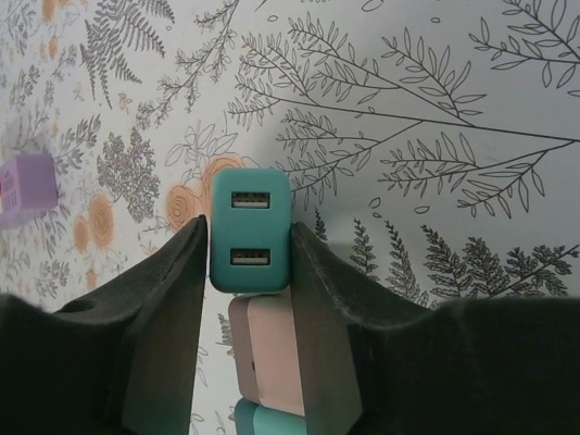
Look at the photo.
If this were one lens of a stereo pair, which would show the larger disparity between left and right images: the purple power strip or the teal plug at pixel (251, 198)? Answer in JSON. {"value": "the teal plug"}
If the camera had to face the purple power strip squarely, which way would it rotate, left or right? Answer in JSON. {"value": "left"}
If a grasp were aimed at the exact centre of this view, on which side of the purple power strip would the gripper close, left or right? Answer in JSON. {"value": "right"}
Suppose someone insists the purple power strip is not farther from the camera than the teal plug. Are they wrong or right? Answer in JSON. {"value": "wrong"}
